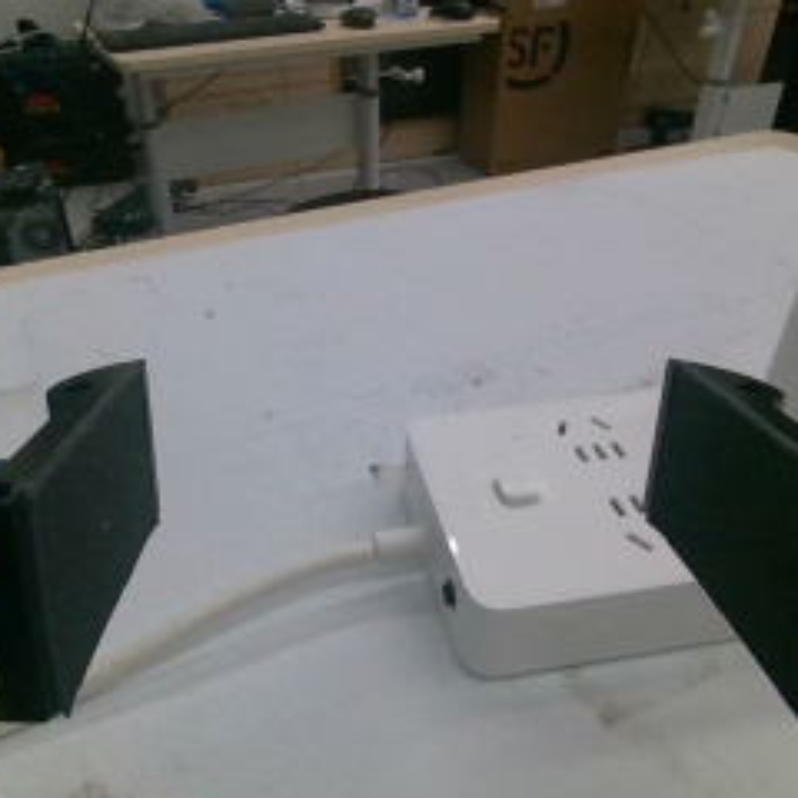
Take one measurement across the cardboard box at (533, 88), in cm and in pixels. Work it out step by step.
Real size ≈ 59.9 cm
Opposite edges: (463, 88), (626, 88)
Size in the image = 626 - 463 = 163 px
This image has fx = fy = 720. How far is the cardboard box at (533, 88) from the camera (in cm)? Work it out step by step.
Distance = focal length × real size / size in the image = 720 × 59.9 / 163 = 264.6 cm
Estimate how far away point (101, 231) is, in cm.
219.5
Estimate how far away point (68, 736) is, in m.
0.193
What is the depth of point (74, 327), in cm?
38.2
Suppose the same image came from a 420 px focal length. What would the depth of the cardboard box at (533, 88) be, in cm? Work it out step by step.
Distance = focal length × real size / size in the image = 420 × 59.9 / 163 = 154.3 cm
